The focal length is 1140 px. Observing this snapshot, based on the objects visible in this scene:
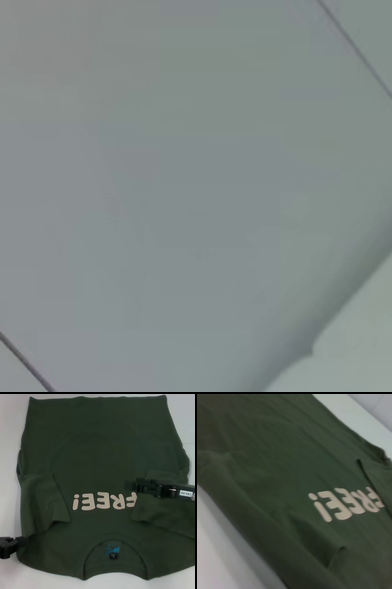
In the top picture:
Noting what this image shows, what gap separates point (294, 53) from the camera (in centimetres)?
94.7

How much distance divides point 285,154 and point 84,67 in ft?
0.587

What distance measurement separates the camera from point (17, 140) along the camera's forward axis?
33.22 inches

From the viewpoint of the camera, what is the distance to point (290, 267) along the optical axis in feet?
3.038

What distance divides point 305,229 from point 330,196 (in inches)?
1.50

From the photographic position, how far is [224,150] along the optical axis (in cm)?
91.1

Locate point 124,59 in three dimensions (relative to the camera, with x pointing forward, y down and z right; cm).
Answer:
(88.3, -10.3, -5.4)

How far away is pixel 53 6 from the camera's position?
864mm

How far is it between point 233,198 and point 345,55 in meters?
0.164

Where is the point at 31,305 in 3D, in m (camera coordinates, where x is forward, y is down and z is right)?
(0.835, 0.079, -0.118)

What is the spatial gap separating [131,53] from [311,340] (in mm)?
269

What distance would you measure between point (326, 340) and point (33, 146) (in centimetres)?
26.5

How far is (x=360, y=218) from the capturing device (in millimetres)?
959

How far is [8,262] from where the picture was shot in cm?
83.1

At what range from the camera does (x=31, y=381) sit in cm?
82.9

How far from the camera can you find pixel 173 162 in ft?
2.925

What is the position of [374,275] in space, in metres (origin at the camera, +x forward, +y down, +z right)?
(0.926, 0.065, 0.145)

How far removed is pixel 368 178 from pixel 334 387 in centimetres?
23.5
